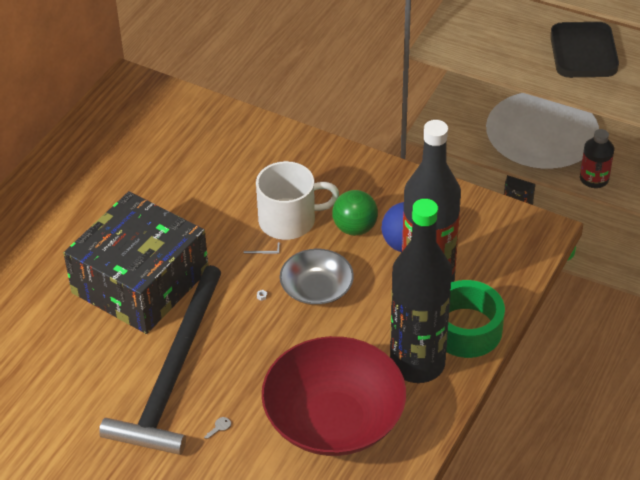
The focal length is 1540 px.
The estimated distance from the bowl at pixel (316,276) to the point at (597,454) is 1.12 m.
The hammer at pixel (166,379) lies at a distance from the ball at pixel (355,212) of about 0.38 m.
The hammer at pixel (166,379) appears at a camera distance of 2.05 m.
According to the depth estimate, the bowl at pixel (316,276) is 2.20 m from the camera.
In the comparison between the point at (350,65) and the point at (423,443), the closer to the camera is the point at (423,443).
